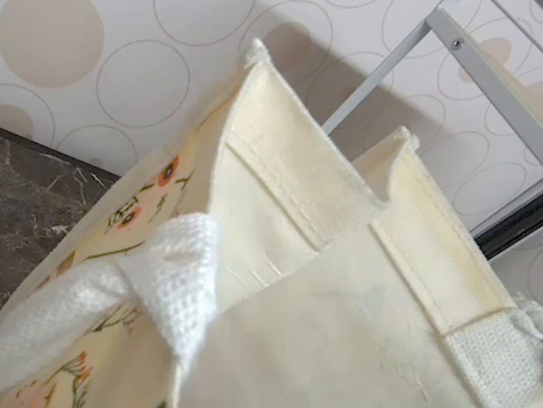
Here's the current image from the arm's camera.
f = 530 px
How much distance separates the camera from pixel x=3, y=13 in centimeters? Just the number.
Answer: 46.5
Of pixel x=489, y=227 and pixel x=407, y=29, which sits deeper in the scene?
Answer: pixel x=489, y=227
What depth would a depth sensor at the camera report for pixel x=341, y=11 in centimeters? Just the number.
Answer: 59.5
What's the z-distance of pixel x=273, y=223 from the camera in centimeters? Just the number.
Answer: 20.7
Report the depth value at pixel x=81, y=61. (Unit: centimeters) Just the number.
Answer: 52.6
So how far away from us is pixel x=170, y=312 in this picture in centimeters? Just the number.
Answer: 9.8
what is distance between pixel x=341, y=11 and pixel x=273, y=223
(Unit: centimeters) Just the number.
Answer: 43.8
